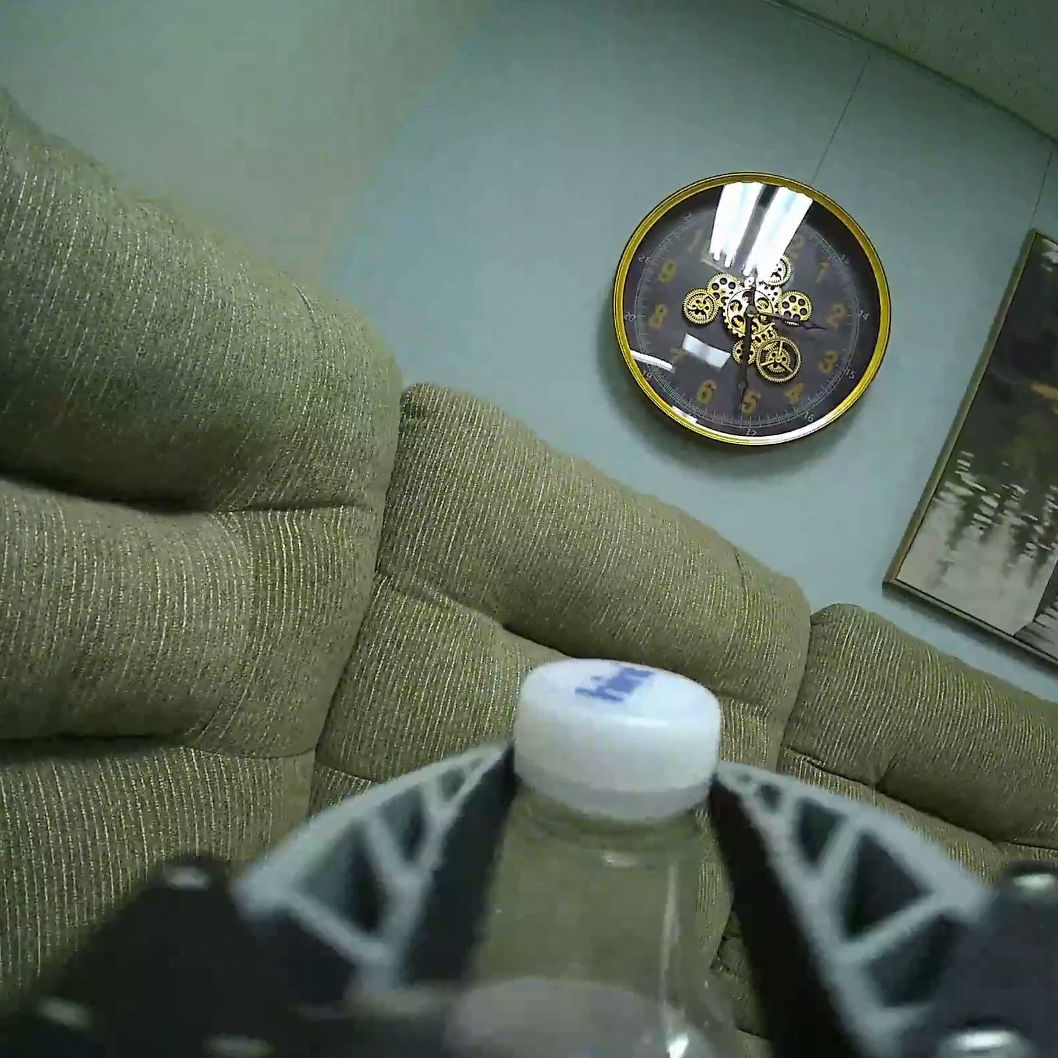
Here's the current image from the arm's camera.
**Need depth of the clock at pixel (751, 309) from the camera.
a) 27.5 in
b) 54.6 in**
b) 54.6 in

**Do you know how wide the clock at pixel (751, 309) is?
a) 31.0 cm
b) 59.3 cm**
b) 59.3 cm

